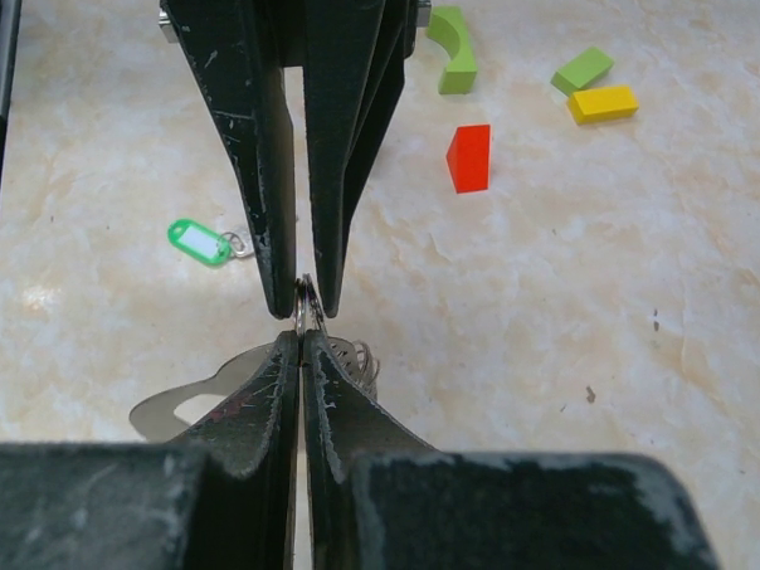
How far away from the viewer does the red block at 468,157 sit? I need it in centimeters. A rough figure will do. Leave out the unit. 40
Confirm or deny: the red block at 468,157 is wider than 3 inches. Nope.
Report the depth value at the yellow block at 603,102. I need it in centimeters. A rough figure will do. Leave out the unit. 44
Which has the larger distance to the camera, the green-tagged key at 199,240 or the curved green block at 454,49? curved green block
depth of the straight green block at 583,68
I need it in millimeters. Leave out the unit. 453
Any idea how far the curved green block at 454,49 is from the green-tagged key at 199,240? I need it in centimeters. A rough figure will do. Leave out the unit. 27
